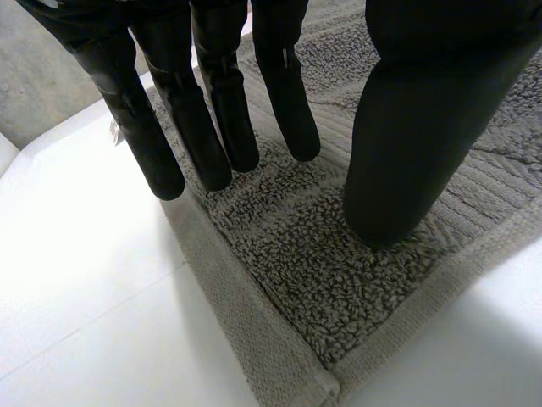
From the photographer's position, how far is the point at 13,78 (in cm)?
52.8

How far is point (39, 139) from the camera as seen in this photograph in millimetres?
550

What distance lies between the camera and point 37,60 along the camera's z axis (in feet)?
1.729

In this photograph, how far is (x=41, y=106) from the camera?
559 millimetres

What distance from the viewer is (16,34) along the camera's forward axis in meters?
0.503

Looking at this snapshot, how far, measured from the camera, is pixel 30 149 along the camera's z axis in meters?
0.520

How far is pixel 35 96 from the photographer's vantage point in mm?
549

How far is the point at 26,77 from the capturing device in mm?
533

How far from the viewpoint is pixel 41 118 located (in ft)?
1.863
